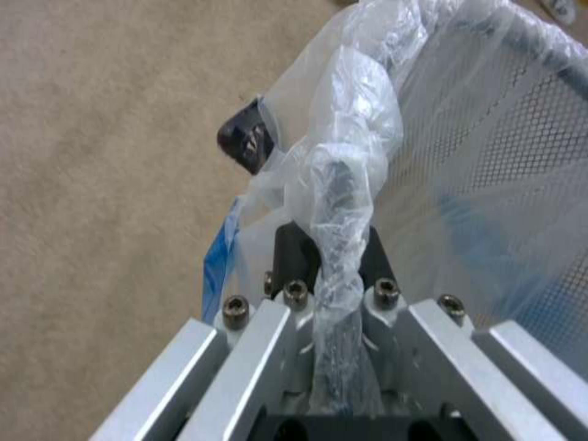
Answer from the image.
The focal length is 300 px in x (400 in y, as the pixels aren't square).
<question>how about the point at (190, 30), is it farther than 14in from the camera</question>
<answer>yes</answer>
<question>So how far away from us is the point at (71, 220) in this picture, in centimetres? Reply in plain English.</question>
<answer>The point at (71, 220) is at a depth of 41.7cm.</answer>
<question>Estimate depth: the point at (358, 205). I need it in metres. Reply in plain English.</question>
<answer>The point at (358, 205) appears at a camera distance of 0.106m.</answer>
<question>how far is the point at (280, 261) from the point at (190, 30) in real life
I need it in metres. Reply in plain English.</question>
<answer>distance from the point at (190, 30) to the point at (280, 261) is roughly 0.622m</answer>
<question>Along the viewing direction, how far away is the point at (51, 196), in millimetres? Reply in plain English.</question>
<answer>Measured from the camera, the point at (51, 196) is 423mm away.</answer>
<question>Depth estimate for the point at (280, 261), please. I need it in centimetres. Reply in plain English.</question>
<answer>The range from the camera to the point at (280, 261) is 11.2cm.</answer>
